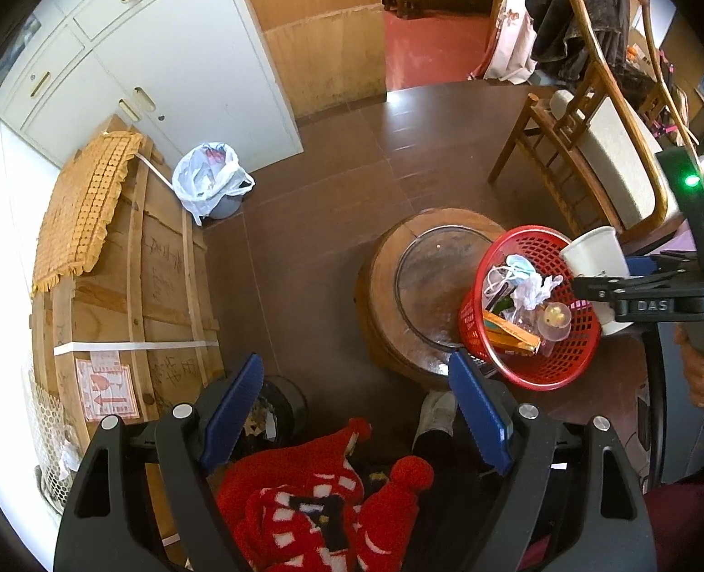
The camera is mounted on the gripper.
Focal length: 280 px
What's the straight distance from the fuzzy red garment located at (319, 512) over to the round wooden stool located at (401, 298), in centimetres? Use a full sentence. The actual distance between the fuzzy red garment located at (319, 512) and the round wooden stool located at (401, 298) is close to 37.3 cm.
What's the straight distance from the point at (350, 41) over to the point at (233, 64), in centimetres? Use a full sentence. The actual distance between the point at (350, 41) and the point at (233, 64) is close to 66.0 cm.
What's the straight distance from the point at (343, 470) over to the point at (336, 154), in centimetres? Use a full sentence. The actual distance between the point at (343, 470) and the point at (336, 154) is close to 108.4 cm.
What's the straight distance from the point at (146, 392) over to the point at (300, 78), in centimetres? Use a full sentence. The actual distance between the point at (146, 392) and the point at (300, 78) is close to 136.0 cm.
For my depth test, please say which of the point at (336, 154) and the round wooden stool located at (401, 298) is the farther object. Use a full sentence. Seen from the camera, of the point at (336, 154) and the round wooden stool located at (401, 298) the further one is the point at (336, 154).
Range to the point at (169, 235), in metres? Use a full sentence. The estimated depth of the point at (169, 235) from the camera is 0.738 m.
